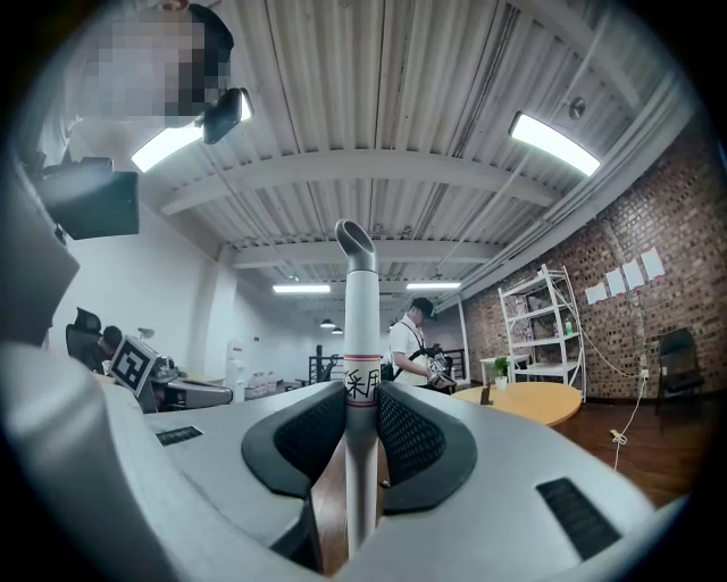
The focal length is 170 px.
The photo places pixel column 409, row 375 at a depth of one hundred thirty-seven centimetres.
Checking pixel column 383, row 315 against pixel column 387, row 186, the one with less depth is pixel column 387, row 186.
The camera sees pixel column 412, row 379 at a depth of one hundred thirty-seven centimetres.
